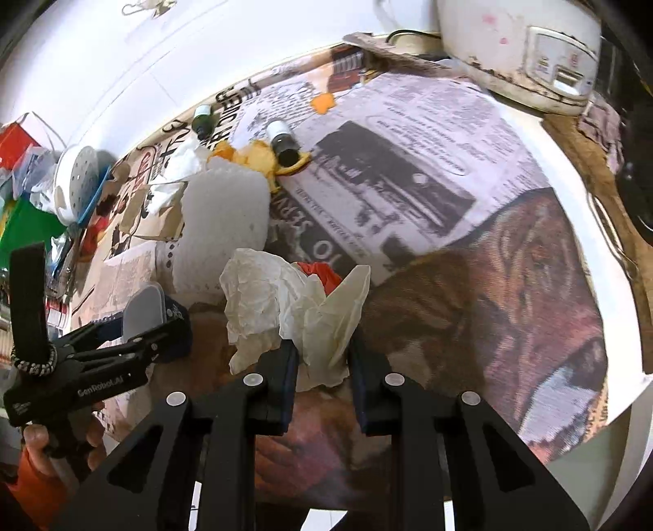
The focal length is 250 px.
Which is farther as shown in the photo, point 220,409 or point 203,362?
point 203,362

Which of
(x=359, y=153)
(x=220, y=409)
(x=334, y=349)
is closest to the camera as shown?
(x=220, y=409)

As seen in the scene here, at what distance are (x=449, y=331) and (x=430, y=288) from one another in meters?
0.032

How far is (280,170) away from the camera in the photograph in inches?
9.19

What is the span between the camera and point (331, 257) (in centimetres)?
18.6

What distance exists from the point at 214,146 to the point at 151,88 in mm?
232

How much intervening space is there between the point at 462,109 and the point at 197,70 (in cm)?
42.9

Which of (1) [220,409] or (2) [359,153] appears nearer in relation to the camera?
(1) [220,409]

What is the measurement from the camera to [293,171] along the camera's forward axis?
23.6cm

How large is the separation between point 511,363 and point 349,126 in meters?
0.265

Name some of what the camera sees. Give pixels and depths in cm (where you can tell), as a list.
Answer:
- newspaper-print cloth (408, 172): 19.5 cm
- red scrap (318, 272)
- crumpled white tissue (286, 298): 11.5 cm
- cup (143, 311): 17.6 cm

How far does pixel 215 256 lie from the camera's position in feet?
0.487

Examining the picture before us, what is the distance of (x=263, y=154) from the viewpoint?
0.223 meters

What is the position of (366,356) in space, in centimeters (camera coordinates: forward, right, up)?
(9.2, 1.8, -3.3)

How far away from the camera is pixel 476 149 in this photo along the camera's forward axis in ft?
0.601

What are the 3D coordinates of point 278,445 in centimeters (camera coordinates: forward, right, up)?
(14.4, -2.9, -12.3)

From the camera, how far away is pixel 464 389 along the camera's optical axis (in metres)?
0.123

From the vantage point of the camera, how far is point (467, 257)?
0.503 feet
